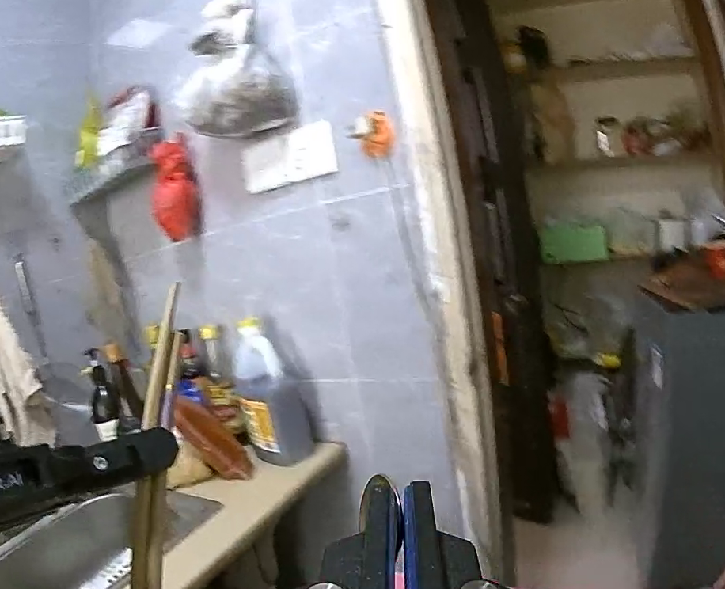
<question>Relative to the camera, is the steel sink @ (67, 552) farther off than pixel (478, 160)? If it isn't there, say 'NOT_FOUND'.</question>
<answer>No.</answer>
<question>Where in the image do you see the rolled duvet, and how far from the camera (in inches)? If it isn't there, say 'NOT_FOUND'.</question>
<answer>NOT_FOUND</answer>
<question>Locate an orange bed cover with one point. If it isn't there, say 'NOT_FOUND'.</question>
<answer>NOT_FOUND</answer>
